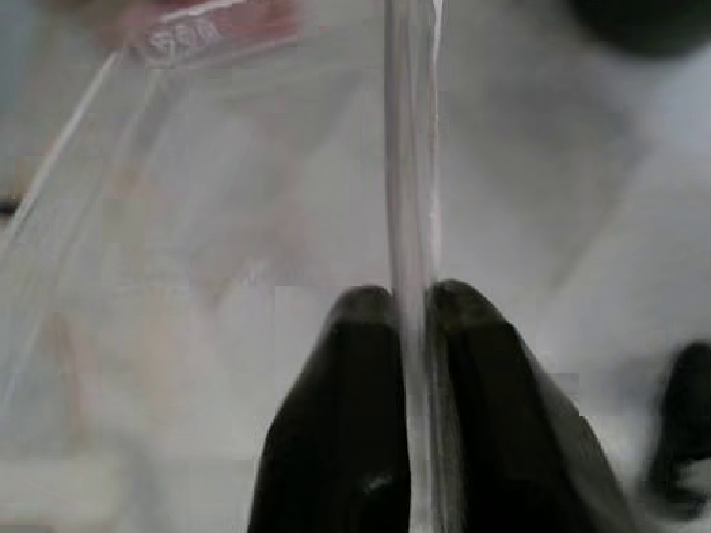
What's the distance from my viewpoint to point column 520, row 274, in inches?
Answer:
About 24 in
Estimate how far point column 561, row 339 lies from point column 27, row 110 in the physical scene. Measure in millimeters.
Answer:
About 829 mm
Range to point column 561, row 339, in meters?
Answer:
About 0.61 m
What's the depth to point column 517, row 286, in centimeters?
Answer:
About 62 cm
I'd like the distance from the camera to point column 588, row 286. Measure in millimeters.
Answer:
About 612 mm
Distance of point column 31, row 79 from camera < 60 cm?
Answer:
No
